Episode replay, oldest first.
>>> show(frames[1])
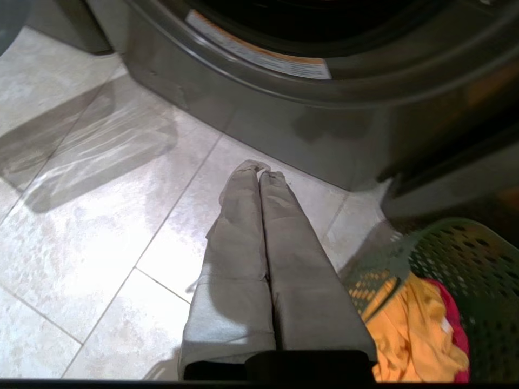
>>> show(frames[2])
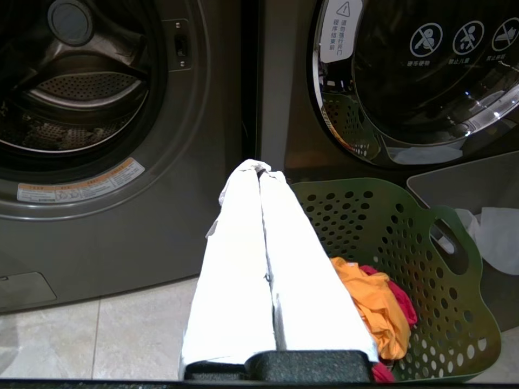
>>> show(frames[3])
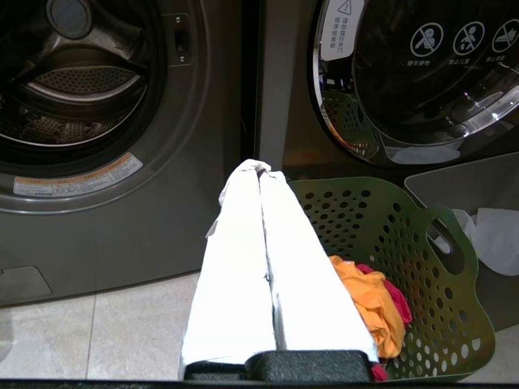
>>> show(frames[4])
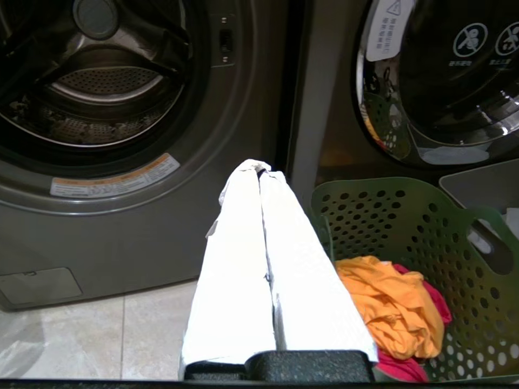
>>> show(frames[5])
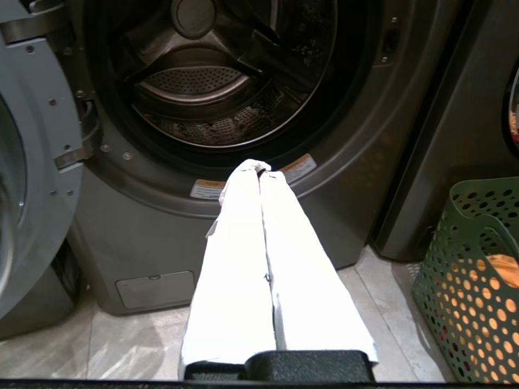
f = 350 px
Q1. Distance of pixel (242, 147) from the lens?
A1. 0.707 metres

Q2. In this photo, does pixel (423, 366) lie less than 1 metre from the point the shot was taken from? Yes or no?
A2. Yes

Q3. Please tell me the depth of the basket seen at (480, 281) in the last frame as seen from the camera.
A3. 0.630 metres

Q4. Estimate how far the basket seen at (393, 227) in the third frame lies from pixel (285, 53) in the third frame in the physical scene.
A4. 0.407 metres

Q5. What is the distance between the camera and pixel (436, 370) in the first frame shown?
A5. 0.592 metres

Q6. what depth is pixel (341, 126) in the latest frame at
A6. 0.658 metres

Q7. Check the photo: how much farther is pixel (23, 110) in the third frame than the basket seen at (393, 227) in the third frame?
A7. 0.191 metres

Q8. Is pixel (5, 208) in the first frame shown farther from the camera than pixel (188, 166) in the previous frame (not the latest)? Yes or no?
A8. Yes

